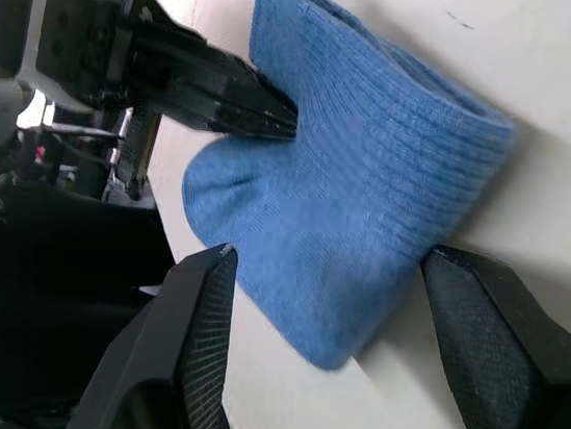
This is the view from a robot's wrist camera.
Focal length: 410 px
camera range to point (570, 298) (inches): 3.0
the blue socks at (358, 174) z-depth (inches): 4.0
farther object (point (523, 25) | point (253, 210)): point (253, 210)
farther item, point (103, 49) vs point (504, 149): point (103, 49)
